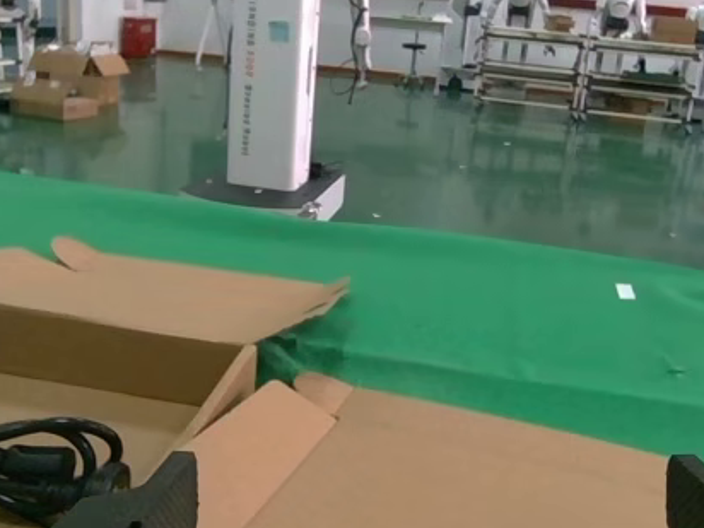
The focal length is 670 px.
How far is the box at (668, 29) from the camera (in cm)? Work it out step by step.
True span ≈ 35.3 cm
Endpoints: (653, 28), (695, 32)
Apparent span = √((695 - 653)² + (32 - 28)²) = 42 px
Distance from the camera = focal length × true span / apparent span = 670 × 35.3 / 42 = 563.1 cm
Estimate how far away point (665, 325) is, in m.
0.627
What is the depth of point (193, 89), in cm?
594.1
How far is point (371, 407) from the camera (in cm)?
46.8
